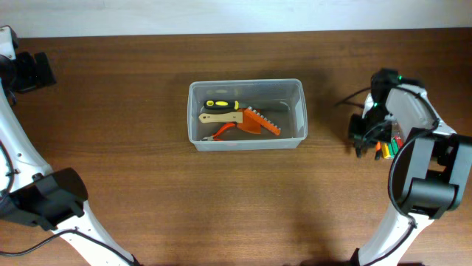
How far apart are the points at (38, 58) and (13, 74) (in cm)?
8.0
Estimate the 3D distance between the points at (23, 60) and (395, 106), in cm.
72.2
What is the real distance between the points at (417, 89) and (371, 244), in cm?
31.6
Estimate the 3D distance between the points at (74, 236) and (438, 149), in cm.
62.1
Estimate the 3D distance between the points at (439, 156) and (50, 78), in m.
0.72
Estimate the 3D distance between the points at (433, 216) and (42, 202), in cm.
62.0
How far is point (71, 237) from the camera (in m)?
0.57
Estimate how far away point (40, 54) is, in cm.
66.6
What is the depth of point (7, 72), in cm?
57.5
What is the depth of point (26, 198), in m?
0.53
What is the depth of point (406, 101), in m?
0.62
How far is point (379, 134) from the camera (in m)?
0.82
